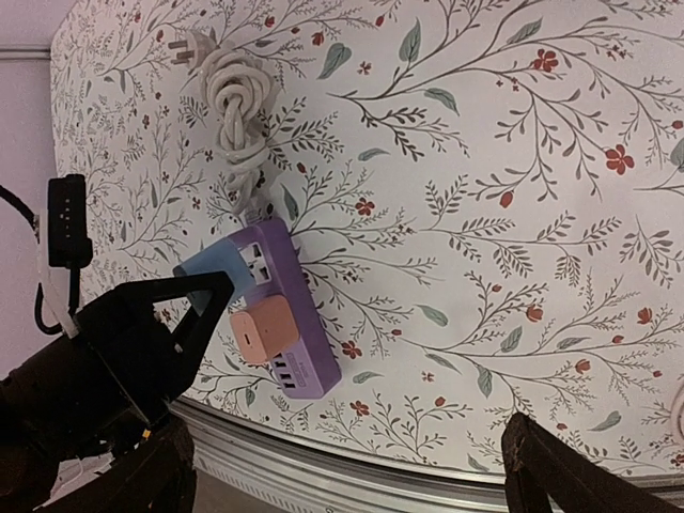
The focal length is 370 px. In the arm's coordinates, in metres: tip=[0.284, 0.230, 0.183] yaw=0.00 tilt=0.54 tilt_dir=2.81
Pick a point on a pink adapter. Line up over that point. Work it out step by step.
Pink adapter: pixel (263, 329)
Where the gripper would land: (472, 271)
Error right in the picture: about -0.130 m
Error up in the picture: about -0.043 m
Picture right, in the arm's axes = (cos(yaw), sin(yaw)) = (cos(0.00), sin(0.00)) = (1.000, 0.000)
Picture up, in the arm's axes = (-sin(yaw), cos(yaw)) = (0.000, 1.000)
Move = error right * picture right + error up * picture up = -0.130 * (1.000, 0.000) + (-0.043) * (0.000, 1.000) = (-0.130, -0.043) m
Target = tip + move = (0.284, 0.230) + (-0.130, -0.043) = (0.154, 0.187) m
Distance to move = sqrt((-0.130)^2 + (-0.043)^2) = 0.137 m
Lined up before moving (within 0.02 m)? 0.137 >= 0.02, so no
